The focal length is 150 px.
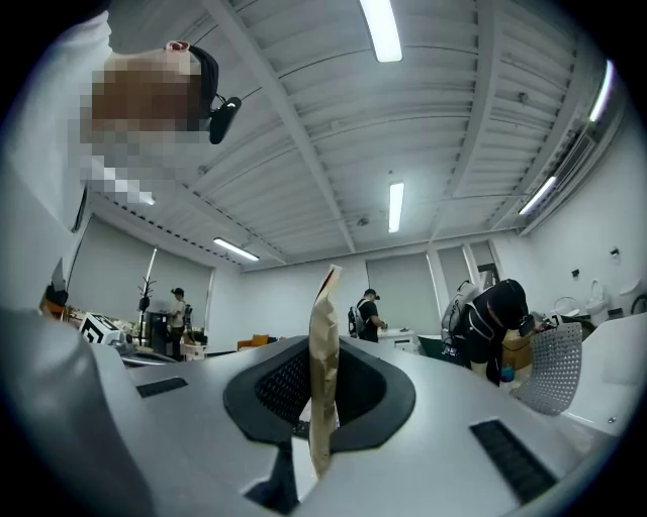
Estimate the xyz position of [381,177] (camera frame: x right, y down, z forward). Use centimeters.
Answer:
(76.8, -111.6, 185.1)

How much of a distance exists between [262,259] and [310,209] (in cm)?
263.6

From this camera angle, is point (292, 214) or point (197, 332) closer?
point (292, 214)

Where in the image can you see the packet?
[324, 304]

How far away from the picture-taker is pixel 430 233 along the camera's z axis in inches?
118.96

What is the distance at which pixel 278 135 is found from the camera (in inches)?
51.05

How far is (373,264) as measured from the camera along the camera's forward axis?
370.8 centimetres

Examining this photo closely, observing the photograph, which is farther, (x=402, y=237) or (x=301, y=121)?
(x=402, y=237)

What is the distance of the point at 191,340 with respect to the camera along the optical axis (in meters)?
2.571

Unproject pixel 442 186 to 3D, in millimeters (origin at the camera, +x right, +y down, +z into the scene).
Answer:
(1816, -1135, 1885)

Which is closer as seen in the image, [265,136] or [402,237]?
[265,136]

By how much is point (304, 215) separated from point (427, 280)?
9.978 ft

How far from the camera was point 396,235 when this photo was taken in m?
3.337

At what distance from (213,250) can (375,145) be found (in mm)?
4419

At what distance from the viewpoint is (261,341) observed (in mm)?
3598

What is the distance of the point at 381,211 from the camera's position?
8.310 ft

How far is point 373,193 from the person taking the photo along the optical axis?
7.025ft

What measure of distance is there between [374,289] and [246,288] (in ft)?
12.732
